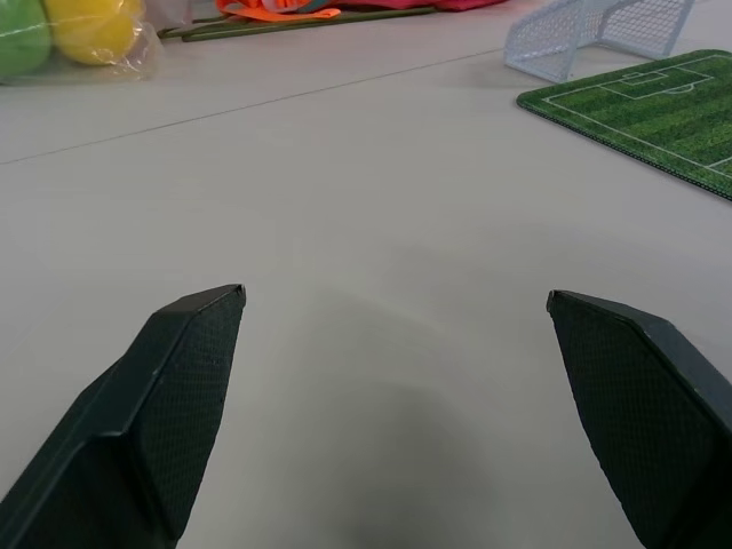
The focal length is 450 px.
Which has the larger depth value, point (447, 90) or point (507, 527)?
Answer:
point (447, 90)
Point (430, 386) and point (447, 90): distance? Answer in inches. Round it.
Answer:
10
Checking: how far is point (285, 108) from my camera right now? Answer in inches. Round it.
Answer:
12
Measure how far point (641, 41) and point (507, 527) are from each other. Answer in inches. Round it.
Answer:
16
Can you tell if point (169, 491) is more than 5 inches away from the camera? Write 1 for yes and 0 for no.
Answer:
0
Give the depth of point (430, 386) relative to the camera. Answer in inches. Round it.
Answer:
5
